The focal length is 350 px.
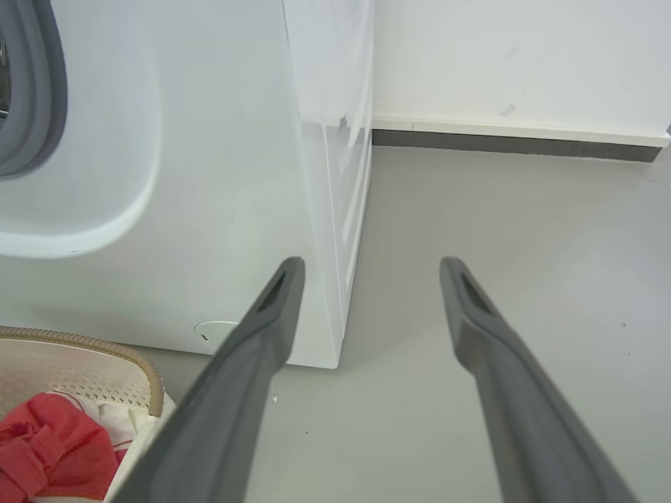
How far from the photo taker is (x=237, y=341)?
8.1 centimetres

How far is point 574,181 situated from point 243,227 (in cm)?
76.7

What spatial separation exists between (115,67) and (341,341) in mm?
382

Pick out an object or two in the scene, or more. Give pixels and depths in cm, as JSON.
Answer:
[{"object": "basket", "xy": [62, 342], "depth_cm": 38.9}, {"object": "dark baseboard", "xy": [516, 144], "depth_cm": 77.9}]

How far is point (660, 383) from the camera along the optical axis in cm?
43.3

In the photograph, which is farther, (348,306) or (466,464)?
(348,306)

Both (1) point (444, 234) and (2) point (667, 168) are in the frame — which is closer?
(1) point (444, 234)

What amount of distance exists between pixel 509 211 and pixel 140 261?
0.65 m

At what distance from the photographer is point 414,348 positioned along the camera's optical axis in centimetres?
50.7

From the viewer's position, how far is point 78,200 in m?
0.31

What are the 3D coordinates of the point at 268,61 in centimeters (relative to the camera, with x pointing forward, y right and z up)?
(17.0, -3.3, 9.3)

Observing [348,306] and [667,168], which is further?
[667,168]

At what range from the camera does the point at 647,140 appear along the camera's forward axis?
686mm

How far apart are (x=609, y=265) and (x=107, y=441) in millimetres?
802

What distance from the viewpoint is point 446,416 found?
17.35 inches

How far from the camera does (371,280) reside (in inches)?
23.46

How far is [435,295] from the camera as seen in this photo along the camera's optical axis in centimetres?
56.5

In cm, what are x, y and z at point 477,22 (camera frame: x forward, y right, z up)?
(62.0, 26.8, 43.8)
